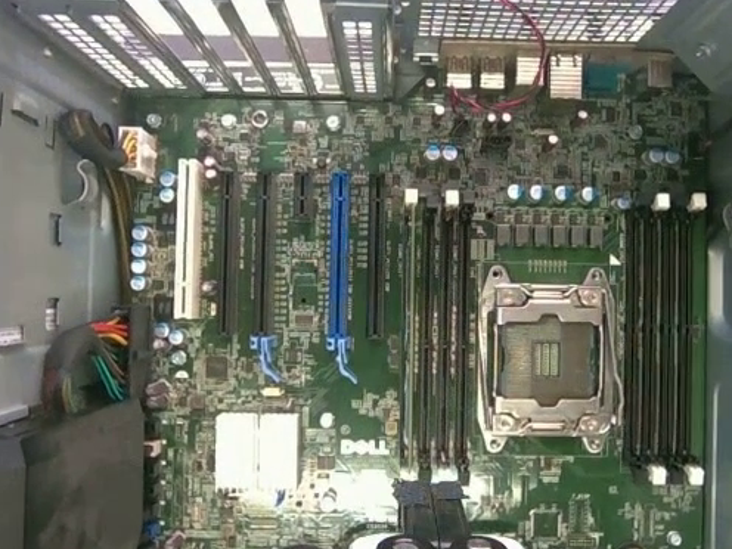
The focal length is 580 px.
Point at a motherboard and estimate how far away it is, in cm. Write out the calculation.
Position in the image: (422, 291)
Edge pixels: (155, 337), (701, 326)
Span in the image = √((701 - 155)² + (337 - 326)²) = 546 px
Actual span ≈ 30.6 cm
Depth = focal length · actual span / span in the image = 580 · 30.6 / 546 = 32.5 cm
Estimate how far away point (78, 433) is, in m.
0.240
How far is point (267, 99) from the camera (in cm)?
32.9
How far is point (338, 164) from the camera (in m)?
0.328
